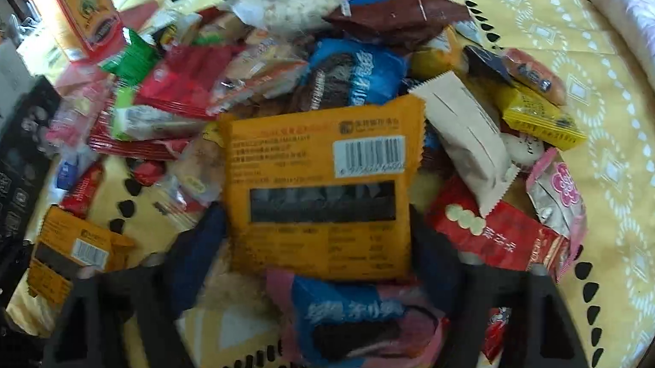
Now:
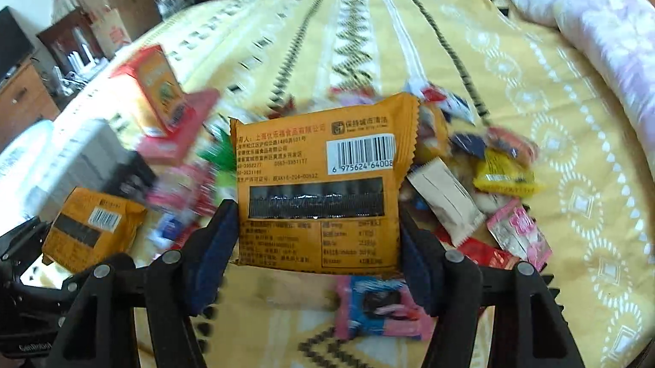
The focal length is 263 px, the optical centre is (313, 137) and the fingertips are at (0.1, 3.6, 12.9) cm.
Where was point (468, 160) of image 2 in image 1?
[484, 86]
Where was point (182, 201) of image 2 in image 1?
[75, 134]
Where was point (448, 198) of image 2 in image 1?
[474, 133]
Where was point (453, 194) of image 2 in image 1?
[481, 128]
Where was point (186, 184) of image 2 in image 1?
[82, 110]
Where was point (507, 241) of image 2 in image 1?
[550, 211]
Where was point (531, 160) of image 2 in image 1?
[564, 100]
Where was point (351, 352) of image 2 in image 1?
out of view
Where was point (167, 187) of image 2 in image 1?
[63, 116]
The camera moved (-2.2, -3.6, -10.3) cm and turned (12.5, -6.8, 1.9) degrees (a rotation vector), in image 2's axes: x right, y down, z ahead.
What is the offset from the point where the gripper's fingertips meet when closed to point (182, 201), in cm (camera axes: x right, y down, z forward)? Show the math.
Same point in image 1: (75, 134)
Lens distortion: too large to triangulate
Depth by eye ≈ 25.7 cm
Right of the camera ≈ -14.5 cm
Down from the camera ≈ 7.1 cm
Offset = (right, down, depth) - fingertips = (-14.5, 7.1, 25.7) - (0.1, 3.6, 12.9) = (-14.6, 3.5, 12.8) cm
Would closing now pinch that exact spot? no
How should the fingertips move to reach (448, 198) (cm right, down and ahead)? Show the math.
Same point in image 1: (474, 133)
Lens distortion: significant, but it mostly cancels in the depth
With the camera's turn undone = (474, 133) rotated by (-12.5, 6.8, -1.9) degrees = (525, 187)
Disparity in x = 525 - 448 = 77 px
Pixels from centre = 525 - 313 = 212 px
Depth = (focal length · move right - pixels from centre · move ahead) / disparity = (263 · (-2.2) - 212 · (-10.3)) / 77 = (-578.6 - (-2183.6)) / 77 = 1605 / 77 = 20.8 cm
Right of the camera ≈ 12.0 cm
Down from the camera ≈ 5.5 cm
Offset = (right, down, depth) - fingertips = (12.0, 5.5, 20.8) - (0.1, 3.6, 12.9) = (11.9, 1.9, 7.9) cm
Would closing now pinch that exact spot? no
